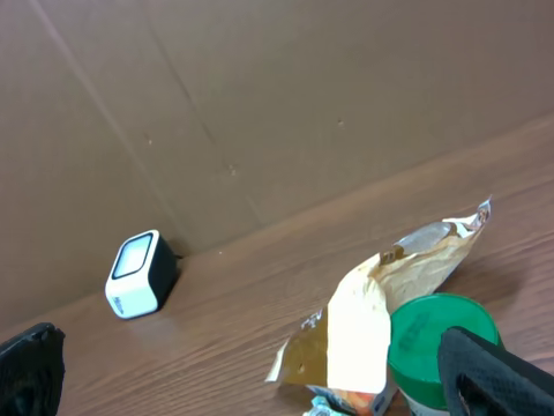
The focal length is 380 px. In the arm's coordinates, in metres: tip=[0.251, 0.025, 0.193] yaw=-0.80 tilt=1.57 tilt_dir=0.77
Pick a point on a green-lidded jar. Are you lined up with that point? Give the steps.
Green-lidded jar: at (436, 312)
Spot straight below the gripper: below the image
Gap right in the image: about 0.058 m
Gap up in the image: about 0.110 m
Image right, in the arm's axes = (cos(yaw), sin(yaw)) = (cos(-0.80), sin(-0.80)) = (0.697, -0.717)
Image up, in the arm's axes = (-sin(yaw), cos(yaw)) = (0.717, 0.697)
Move = gap right * image right + gap up * image up = 0.058 * (0.697, -0.717) + 0.110 * (0.717, 0.697) = (0.119, 0.035) m
Target = tip + move = (0.251, 0.025) + (0.119, 0.035) = (0.370, 0.060) m
Length of the move = sqrt(0.119^2 + 0.035^2) = 0.124 m
Lined up (within 0.02 m)? 0.124 >= 0.02, so no
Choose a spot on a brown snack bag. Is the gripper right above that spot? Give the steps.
Brown snack bag: at (330, 357)
Spot straight below the gripper: below the image
Gap right in the image: about -0.014 m
Gap up in the image: about 0.108 m
Image right, in the arm's axes = (cos(yaw), sin(yaw)) = (cos(-0.80), sin(-0.80)) = (0.697, -0.717)
Image up, in the arm's axes = (-sin(yaw), cos(yaw)) = (0.717, 0.697)
Move = gap right * image right + gap up * image up = -0.014 * (0.697, -0.717) + 0.108 * (0.717, 0.697) = (0.068, 0.085) m
Target = tip + move = (0.251, 0.025) + (0.068, 0.085) = (0.319, 0.110) m
Length of the move = sqrt(0.068^2 + 0.085^2) = 0.109 m
Lined up (within 0.02 m)? 0.109 >= 0.02, so no
